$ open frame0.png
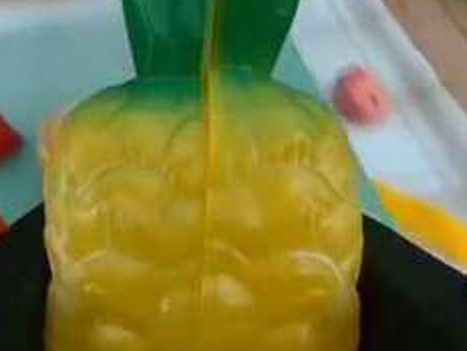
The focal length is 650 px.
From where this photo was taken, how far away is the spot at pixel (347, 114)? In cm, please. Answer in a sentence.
Along the camera's viewing axis, the spot at pixel (347, 114) is 38.0 cm out.

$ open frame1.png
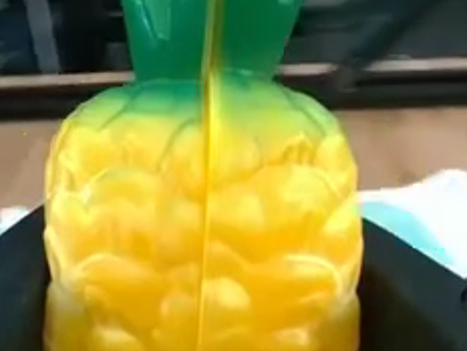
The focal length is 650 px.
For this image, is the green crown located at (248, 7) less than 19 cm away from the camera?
Yes

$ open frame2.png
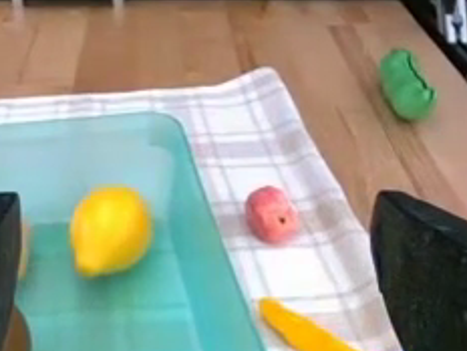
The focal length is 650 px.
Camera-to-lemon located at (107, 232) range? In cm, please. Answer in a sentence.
The z-distance from the camera to the lemon located at (107, 232) is 33.0 cm.

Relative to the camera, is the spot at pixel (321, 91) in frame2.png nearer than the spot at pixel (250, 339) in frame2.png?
No

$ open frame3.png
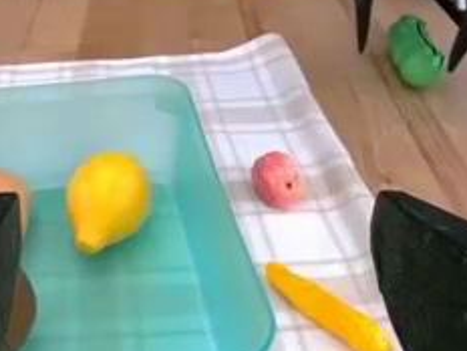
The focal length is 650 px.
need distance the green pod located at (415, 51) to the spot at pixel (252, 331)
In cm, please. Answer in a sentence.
The straight-line distance between the green pod located at (415, 51) and the spot at pixel (252, 331) is 31.3 cm.

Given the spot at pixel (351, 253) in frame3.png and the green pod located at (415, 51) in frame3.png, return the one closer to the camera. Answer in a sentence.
Of the spot at pixel (351, 253) in frame3.png and the green pod located at (415, 51) in frame3.png, the lower depth value goes to the spot at pixel (351, 253) in frame3.png.

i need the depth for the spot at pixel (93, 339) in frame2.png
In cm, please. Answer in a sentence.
Measured from the camera, the spot at pixel (93, 339) in frame2.png is 31.8 cm away.

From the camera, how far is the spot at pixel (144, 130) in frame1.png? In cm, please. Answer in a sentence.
The distance from the camera to the spot at pixel (144, 130) in frame1.png comes out to 7.5 cm.

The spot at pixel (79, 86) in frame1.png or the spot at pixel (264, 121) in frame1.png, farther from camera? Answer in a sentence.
Of the spot at pixel (79, 86) in frame1.png and the spot at pixel (264, 121) in frame1.png, the one with the larger depth is the spot at pixel (79, 86) in frame1.png.

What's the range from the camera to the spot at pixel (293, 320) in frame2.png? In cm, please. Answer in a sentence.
The spot at pixel (293, 320) in frame2.png is at a depth of 33.3 cm.

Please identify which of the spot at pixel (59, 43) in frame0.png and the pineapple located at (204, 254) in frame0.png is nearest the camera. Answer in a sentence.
When the spot at pixel (59, 43) in frame0.png and the pineapple located at (204, 254) in frame0.png are compared by distance to the camera, the closer is the pineapple located at (204, 254) in frame0.png.

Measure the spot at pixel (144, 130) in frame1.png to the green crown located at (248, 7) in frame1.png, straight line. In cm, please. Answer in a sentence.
The straight-line distance between the spot at pixel (144, 130) in frame1.png and the green crown located at (248, 7) in frame1.png is 2.0 cm.

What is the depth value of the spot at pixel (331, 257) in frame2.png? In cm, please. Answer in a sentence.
Along the camera's viewing axis, the spot at pixel (331, 257) in frame2.png is 38.0 cm out.

